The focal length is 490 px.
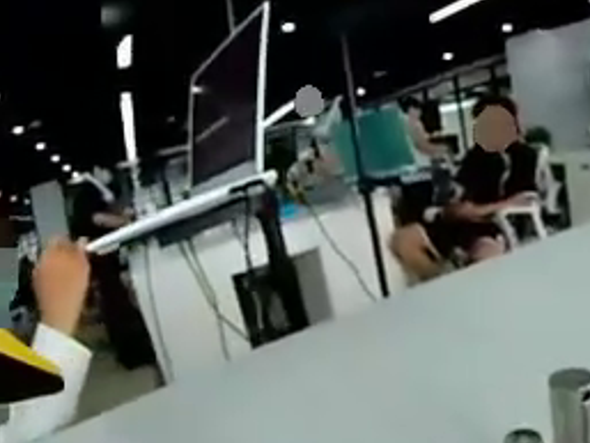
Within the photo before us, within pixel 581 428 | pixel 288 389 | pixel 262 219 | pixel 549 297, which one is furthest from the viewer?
pixel 262 219

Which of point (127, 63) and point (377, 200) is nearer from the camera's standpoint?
point (377, 200)

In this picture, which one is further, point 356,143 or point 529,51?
point 529,51

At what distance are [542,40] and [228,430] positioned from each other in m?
6.108

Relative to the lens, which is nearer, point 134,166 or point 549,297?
point 549,297

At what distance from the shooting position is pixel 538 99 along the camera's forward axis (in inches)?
203.53

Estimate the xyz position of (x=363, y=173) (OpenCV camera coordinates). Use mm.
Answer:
(251, -179, 1802)

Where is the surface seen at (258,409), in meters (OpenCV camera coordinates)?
(-0.034, 0.143, 0.362)

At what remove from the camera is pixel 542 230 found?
220.0cm

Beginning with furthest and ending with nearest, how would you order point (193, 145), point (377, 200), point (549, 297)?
point (377, 200)
point (193, 145)
point (549, 297)

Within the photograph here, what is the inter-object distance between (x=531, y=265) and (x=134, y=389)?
104.72 inches

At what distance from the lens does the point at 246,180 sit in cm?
61.4

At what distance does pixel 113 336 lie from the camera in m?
3.370

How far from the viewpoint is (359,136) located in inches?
69.91

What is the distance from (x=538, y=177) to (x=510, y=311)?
2034 mm

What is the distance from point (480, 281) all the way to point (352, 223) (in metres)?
1.556

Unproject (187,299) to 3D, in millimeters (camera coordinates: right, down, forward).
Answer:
(-438, 287, 1896)

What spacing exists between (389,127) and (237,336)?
39.51 inches

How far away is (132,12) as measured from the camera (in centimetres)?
367.1

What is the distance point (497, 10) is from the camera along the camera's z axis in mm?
5280

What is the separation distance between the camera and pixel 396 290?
2130 mm

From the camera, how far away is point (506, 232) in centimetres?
207.5

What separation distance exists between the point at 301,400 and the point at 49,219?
5.130 m
